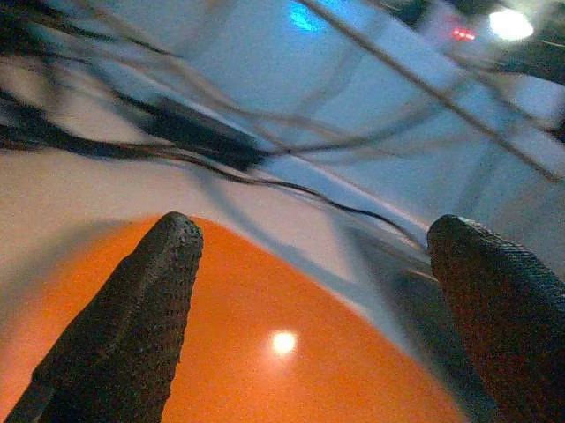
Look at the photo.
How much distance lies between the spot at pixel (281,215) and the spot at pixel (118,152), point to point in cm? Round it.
16 cm
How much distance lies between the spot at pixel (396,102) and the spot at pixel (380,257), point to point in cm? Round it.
20 cm
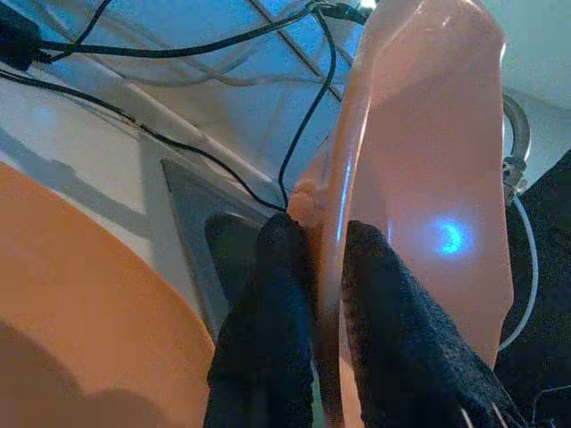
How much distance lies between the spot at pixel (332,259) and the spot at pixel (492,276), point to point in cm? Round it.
17 cm
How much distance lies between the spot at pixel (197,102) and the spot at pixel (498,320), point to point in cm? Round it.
39 cm
